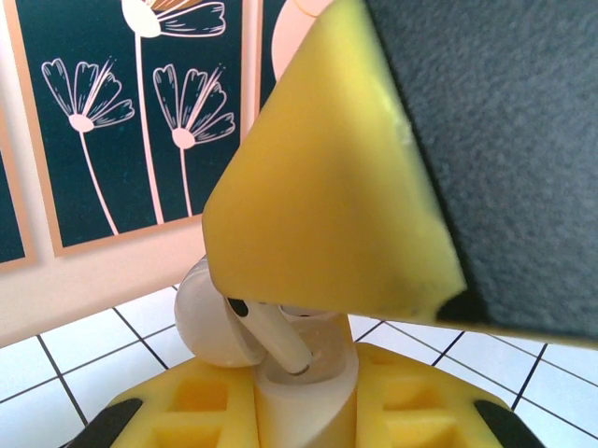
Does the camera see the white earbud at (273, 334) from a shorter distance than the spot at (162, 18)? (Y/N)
Y
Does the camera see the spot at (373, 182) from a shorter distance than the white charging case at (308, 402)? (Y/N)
Y
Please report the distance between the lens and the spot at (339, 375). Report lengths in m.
0.07 m
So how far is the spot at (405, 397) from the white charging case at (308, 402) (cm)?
2 cm
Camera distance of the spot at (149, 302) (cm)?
58 cm
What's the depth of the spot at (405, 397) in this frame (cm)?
7 cm
